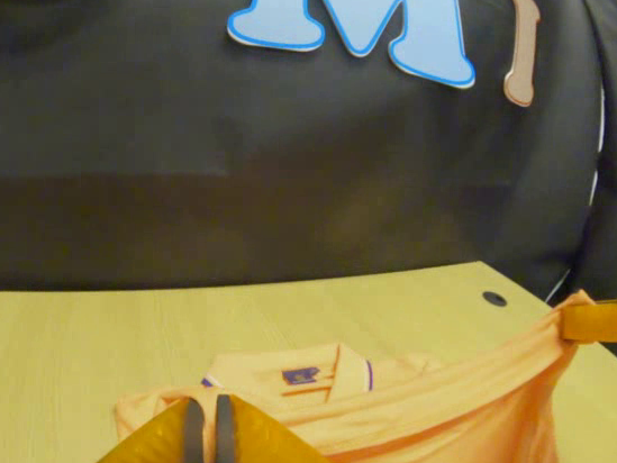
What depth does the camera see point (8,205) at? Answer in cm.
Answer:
Looks like 32.1 centimetres.
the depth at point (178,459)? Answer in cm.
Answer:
Roughly 8.3 centimetres.
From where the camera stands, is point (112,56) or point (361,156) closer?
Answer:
Point (112,56) is the nearer one.
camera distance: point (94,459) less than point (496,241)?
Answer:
yes
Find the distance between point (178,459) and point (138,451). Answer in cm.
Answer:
~1.4 centimetres
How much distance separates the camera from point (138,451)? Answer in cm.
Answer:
That's 8.4 centimetres.
